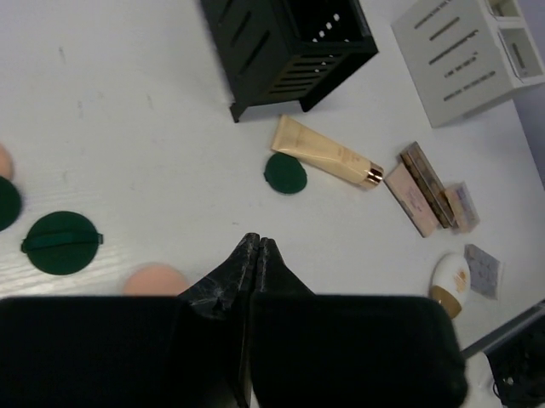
Prompt: Depth reading at the point at [388, 253], in millimetres? Format: JSON
Response: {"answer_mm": 441}

Prompt: camera distance: the point at [458, 366] less than the point at [364, 99]? Format: JSON
Response: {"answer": true}

Prompt: Judging from the image, how far is the point at [156, 175] from the point at [182, 190], in millimetres? Format: JSON
Response: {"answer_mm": 29}

Prompt: What depth does the camera see the point at [226, 93] at, in millimetres? Format: JSON
Response: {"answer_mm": 382}

Prompt: Pick the nearer of the point at [182, 190] and the point at [524, 53]. Format: JSON
Response: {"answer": "point at [182, 190]"}

Prompt: Need depth of the point at [156, 175] from the camera. Report lengths in millimetres. Format: JSON
Response: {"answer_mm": 327}

